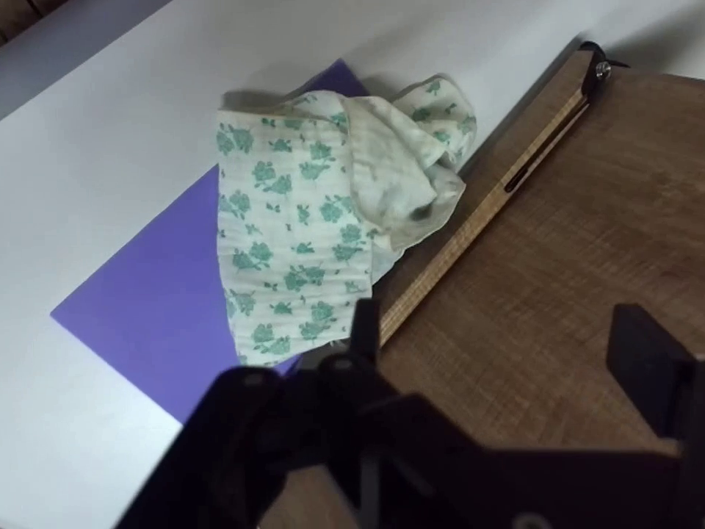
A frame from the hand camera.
Find the towel and give the pixel. -> (x=294, y=220)
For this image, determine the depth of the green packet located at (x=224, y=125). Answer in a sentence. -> I can't answer that: there isn't a green packet in the photo.
Guess how far the point at (x=48, y=472) is from the lens. Answer in a sentence. -> The distance from the camera to the point at (x=48, y=472) is 400 millimetres.
